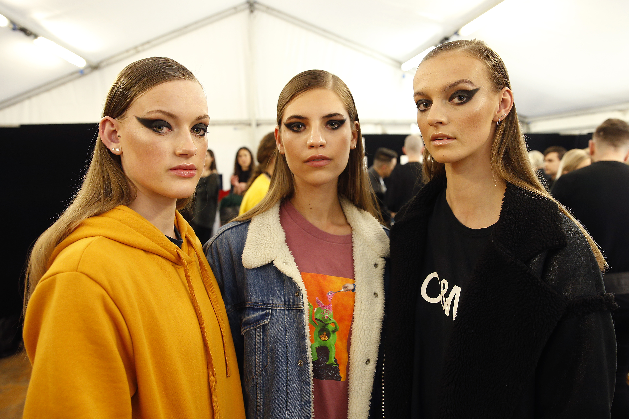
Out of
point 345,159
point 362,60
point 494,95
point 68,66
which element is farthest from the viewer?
point 362,60

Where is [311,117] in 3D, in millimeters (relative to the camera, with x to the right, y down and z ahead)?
(-12, -347, 1361)

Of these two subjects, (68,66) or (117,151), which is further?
(68,66)

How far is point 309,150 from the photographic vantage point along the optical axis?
134 centimetres

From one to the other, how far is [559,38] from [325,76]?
19.4 ft

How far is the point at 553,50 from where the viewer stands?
588 cm

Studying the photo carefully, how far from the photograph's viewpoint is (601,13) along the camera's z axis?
4.80 metres

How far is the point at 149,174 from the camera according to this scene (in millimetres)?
997

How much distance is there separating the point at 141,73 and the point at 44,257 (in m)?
0.54

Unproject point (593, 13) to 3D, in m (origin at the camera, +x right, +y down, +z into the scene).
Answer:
(3.73, -2.62, 4.85)

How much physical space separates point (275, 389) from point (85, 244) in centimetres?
74

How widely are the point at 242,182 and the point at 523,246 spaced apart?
4.52m

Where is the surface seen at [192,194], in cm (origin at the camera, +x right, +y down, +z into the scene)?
(-40, -5, 120)

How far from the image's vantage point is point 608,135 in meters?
2.54

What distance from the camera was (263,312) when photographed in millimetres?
1247

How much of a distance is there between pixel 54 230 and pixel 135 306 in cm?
29

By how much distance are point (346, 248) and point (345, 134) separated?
446 mm

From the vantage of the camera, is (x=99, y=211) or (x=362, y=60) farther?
(x=362, y=60)

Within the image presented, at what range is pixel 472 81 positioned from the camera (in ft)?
3.55

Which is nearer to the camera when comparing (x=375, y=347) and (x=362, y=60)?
(x=375, y=347)

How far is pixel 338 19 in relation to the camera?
729cm

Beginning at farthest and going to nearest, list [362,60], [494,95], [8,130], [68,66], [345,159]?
[362,60] → [68,66] → [8,130] → [345,159] → [494,95]

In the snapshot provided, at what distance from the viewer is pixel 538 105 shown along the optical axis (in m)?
7.90
